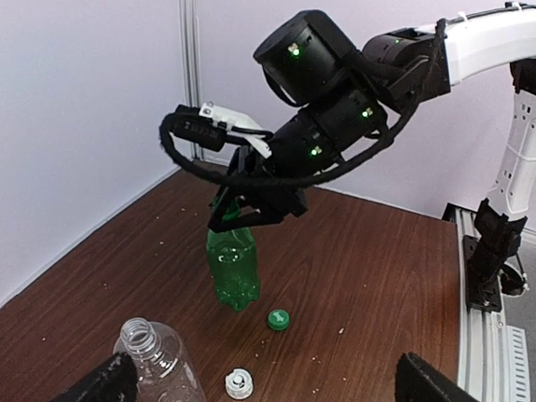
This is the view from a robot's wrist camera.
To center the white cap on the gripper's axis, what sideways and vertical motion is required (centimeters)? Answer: Jog 3.1 cm left and 23.2 cm down.
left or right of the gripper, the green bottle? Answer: Left.
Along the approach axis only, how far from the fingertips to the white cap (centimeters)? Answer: 15.4 cm in the pointing direction.
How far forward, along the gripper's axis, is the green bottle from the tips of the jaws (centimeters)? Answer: 24.2 cm.
